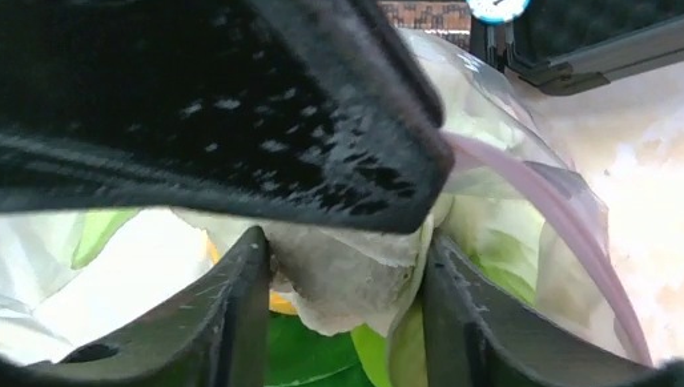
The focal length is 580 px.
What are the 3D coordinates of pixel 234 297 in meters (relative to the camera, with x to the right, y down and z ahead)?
(-0.018, 0.018, 0.100)

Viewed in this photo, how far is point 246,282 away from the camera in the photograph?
109mm

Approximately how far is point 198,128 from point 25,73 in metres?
0.014

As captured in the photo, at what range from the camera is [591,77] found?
329mm

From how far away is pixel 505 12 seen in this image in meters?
0.348

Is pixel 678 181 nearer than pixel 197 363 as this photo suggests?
No

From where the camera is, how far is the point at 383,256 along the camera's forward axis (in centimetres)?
12.5

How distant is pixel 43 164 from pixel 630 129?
1.317 feet

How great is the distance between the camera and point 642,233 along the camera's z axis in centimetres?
35.9

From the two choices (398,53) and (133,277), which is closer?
(398,53)

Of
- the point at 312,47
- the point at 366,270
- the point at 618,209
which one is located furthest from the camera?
the point at 618,209

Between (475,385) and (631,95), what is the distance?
377 millimetres

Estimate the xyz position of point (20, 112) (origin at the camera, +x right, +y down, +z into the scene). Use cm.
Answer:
(-2.8, -0.7, 5.0)

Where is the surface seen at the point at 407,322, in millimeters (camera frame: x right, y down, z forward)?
(16, 31, 140)

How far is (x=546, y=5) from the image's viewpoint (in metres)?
0.354

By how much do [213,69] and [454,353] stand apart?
6.4cm

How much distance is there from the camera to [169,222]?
1.253 feet

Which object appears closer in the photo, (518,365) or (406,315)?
(518,365)

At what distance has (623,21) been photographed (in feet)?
1.043

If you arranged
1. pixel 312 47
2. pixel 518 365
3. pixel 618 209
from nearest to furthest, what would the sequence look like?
pixel 312 47, pixel 518 365, pixel 618 209

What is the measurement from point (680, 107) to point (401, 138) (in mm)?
410

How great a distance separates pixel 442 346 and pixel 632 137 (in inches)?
13.31

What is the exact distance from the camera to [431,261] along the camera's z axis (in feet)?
0.407
